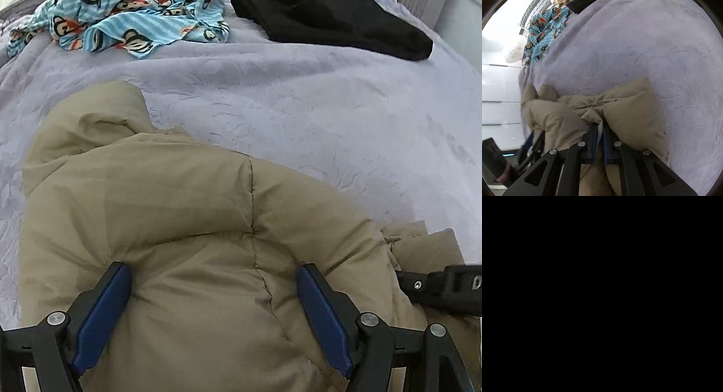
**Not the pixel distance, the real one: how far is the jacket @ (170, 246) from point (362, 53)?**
18.6 inches

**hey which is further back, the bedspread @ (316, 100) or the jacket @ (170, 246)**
the bedspread

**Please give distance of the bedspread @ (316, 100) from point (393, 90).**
6.7 inches

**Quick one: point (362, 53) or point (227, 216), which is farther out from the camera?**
point (362, 53)

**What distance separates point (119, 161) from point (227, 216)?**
2.4 inches

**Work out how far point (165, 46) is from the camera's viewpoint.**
12.4 inches

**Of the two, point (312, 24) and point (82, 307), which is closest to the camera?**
point (82, 307)

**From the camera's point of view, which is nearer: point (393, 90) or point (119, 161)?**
point (119, 161)

